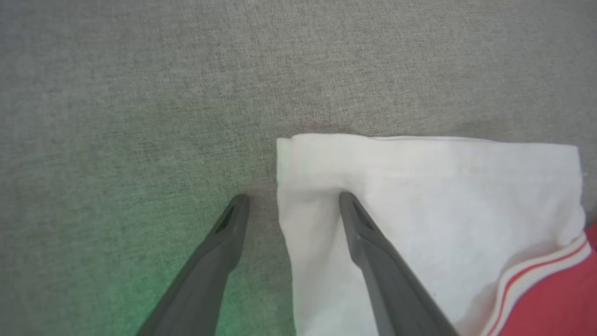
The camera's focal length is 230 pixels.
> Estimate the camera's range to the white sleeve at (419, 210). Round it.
10 centimeters.
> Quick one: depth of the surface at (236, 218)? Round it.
8 centimeters.
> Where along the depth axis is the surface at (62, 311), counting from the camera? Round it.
8 centimeters.
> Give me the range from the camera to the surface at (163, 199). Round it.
9 centimeters.
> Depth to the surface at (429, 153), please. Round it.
11 centimeters.
